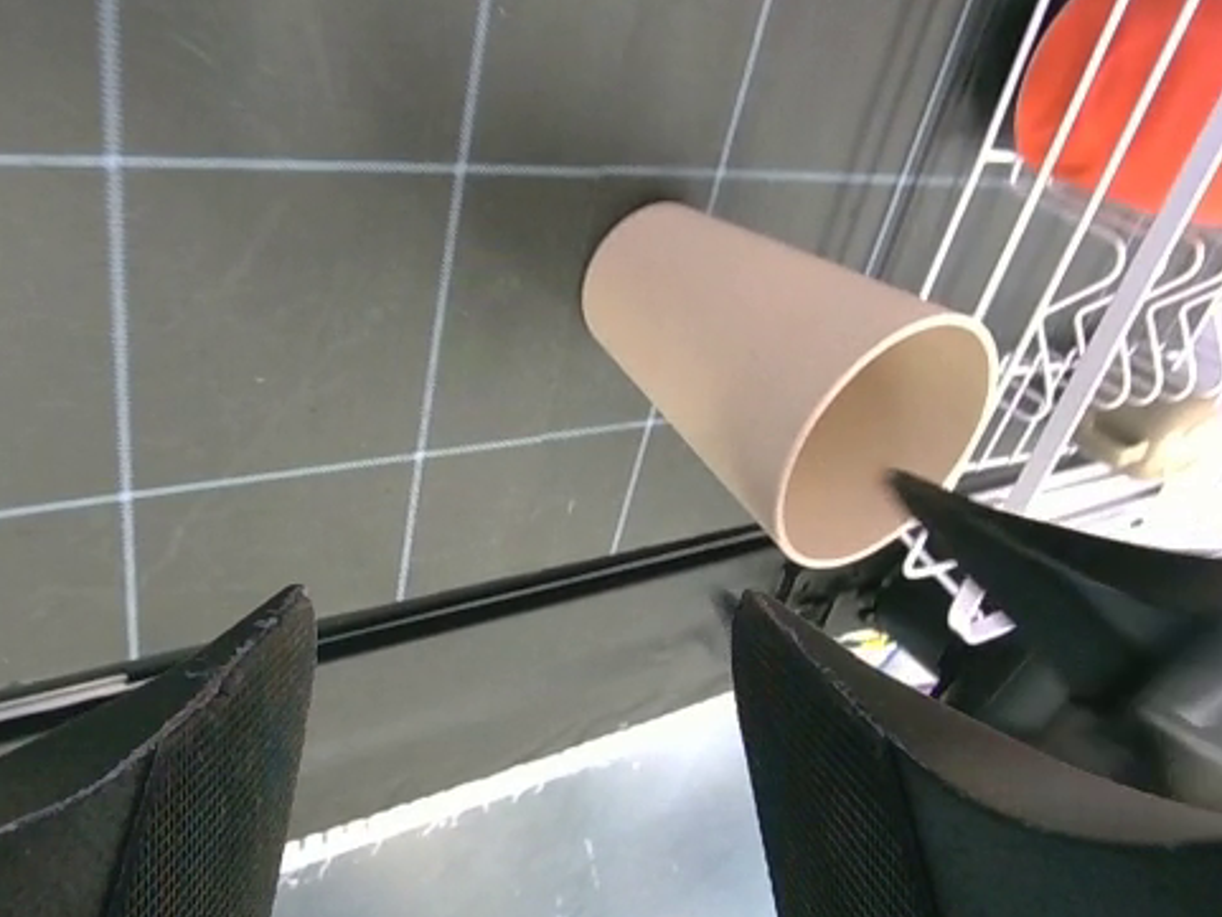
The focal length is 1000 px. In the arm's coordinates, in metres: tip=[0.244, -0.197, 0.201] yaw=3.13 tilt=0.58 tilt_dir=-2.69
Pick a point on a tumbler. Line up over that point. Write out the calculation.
Tumbler: at (771, 377)
Going straight down, the gripper lands at: (181, 204)
Error right in the image ~ 0.127 m
Error up in the image ~ -0.038 m
Image right, in the arm's axes = (cos(yaw), sin(yaw)) = (cos(3.13), sin(3.13)) = (-1.000, 0.012)
Image up, in the arm's axes = (-sin(yaw), cos(yaw)) = (-0.012, -1.000)
Move = error right * image right + error up * image up = 0.127 * (-1.000, 0.012) + (-0.038) * (-0.012, -1.000) = (-0.127, 0.040) m
Target = tip + move = (0.244, -0.197) + (-0.127, 0.040) = (0.117, -0.157) m
Distance to move = sqrt((-0.127)**2 + 0.040**2) = 0.133 m
Lined up already (within 0.02 m)? 0.133 >= 0.02, so no
